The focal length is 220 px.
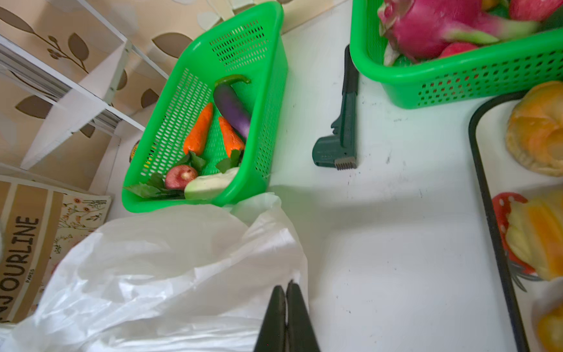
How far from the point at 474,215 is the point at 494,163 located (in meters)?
0.054

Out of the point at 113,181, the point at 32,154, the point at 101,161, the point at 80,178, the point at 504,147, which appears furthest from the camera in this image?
the point at 101,161

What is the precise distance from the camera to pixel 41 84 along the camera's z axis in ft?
2.103

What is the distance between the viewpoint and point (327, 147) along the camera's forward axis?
0.295 metres

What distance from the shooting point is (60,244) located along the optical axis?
46.4 centimetres

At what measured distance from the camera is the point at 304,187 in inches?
12.33

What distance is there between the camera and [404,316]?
0.206 metres

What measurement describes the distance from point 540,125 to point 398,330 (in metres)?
0.211

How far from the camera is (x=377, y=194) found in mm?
260

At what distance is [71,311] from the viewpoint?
12.8 cm

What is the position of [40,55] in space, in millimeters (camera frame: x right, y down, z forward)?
(-666, -312, 613)

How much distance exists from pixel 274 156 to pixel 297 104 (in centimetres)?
10.1

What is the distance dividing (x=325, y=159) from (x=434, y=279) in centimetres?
16.7

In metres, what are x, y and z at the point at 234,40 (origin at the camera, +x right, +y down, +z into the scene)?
(-0.097, -0.268, 0.454)

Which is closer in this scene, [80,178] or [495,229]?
[495,229]

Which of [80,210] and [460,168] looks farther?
[80,210]

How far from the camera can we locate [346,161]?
0.904 ft

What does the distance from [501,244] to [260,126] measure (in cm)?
25.9

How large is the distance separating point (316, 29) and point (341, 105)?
0.215m

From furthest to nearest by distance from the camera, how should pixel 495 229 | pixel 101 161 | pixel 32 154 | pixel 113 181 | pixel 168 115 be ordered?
pixel 101 161
pixel 113 181
pixel 32 154
pixel 168 115
pixel 495 229

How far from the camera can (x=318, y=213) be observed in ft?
0.942

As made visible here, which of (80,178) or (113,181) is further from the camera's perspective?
(80,178)

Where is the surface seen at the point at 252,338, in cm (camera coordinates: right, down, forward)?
(-0.9, 4.5, 6.5)
